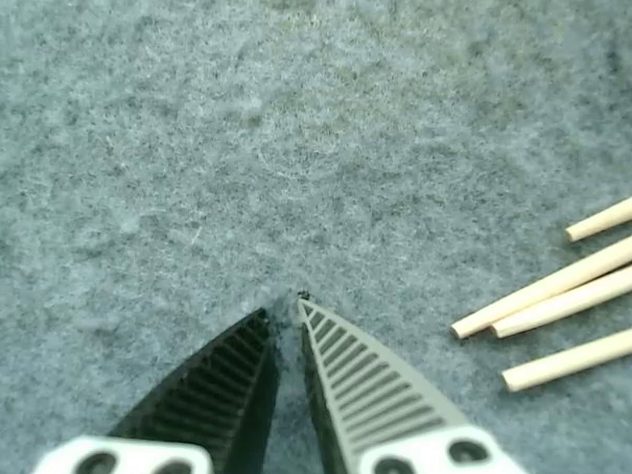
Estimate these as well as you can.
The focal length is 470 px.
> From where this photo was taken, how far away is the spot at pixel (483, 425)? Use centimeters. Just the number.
12.7
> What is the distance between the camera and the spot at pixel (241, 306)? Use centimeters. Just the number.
13.5
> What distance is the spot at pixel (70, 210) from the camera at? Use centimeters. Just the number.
14.0
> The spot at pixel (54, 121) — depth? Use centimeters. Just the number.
14.3
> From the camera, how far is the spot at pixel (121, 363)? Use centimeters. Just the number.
13.6
